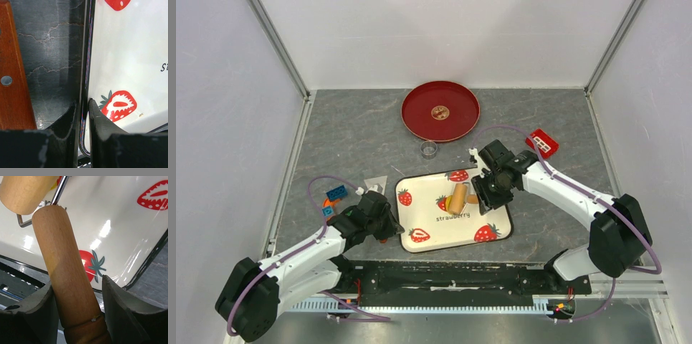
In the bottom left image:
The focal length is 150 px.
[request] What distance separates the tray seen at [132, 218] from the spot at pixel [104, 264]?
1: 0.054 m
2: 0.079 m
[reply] 2: 0.079 m
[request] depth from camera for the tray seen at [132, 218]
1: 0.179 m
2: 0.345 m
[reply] 1: 0.179 m
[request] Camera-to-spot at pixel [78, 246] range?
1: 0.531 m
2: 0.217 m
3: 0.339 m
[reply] 2: 0.217 m
